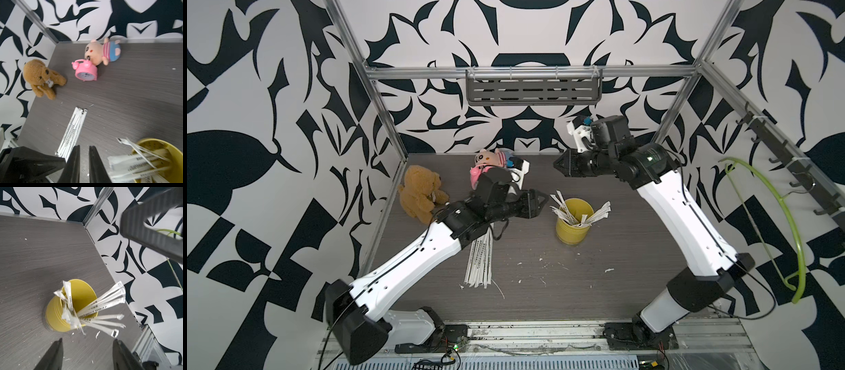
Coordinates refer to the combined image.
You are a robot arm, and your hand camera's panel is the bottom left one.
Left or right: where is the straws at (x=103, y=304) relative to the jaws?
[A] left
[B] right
[B]
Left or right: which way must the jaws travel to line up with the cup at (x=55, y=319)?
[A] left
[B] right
[A]
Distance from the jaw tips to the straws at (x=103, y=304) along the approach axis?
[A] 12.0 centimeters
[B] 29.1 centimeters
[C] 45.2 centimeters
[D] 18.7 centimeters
[D]
